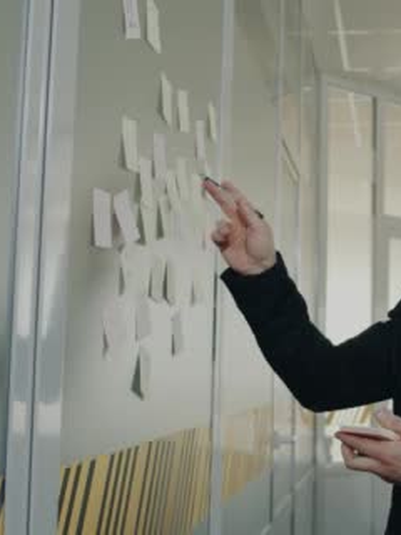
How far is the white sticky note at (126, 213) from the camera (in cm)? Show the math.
Opposite edges: (119, 191), (133, 243)
True size ~ 7.6 cm
Size in pixels = sqrt((133 - 119)**2 + (243 - 191)**2) = 54 px
Focal length ~ 890 px
Depth = focal length * true size / size in pixels = 890 * 7.6 / 54 = 125.3 cm
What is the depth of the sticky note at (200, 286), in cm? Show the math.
Opposite edges: (198, 268), (195, 305)
True size ~ 7.5 cm
Size in pixels = sqrt((198 - 195)**2 + (305 - 268)**2) = 37 px
Depth = focal length * true size / size in pixels = 890 * 7.5 / 37 = 180.4 cm
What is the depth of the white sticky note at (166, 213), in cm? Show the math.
Opposite edges: (163, 194), (167, 237)
True size ~ 7.2 cm
Size in pixels = sqrt((167 - 163)**2 + (237 - 194)**2) = 43 px
Depth = focal length * true size / size in pixels = 890 * 7.2 / 43 = 149.0 cm
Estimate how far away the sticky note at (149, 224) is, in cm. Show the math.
Opposite edges: (144, 203), (147, 244)
True size ~ 6.4 cm
Size in pixels = sqrt((147 - 144)**2 + (244 - 203)**2) = 41 px
Depth = focal length * true size / size in pixels = 890 * 6.4 / 41 = 138.9 cm
